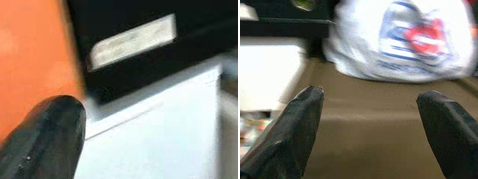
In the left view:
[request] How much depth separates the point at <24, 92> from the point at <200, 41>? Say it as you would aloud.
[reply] Sixty-one millimetres
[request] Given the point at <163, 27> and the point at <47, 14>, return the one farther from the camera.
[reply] The point at <163, 27>
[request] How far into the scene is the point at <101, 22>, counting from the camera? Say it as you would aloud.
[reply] Two hundred sixty-one millimetres
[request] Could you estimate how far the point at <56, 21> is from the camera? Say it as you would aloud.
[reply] Two hundred forty-seven millimetres
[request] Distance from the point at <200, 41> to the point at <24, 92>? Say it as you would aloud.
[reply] One hundred seventy-one millimetres
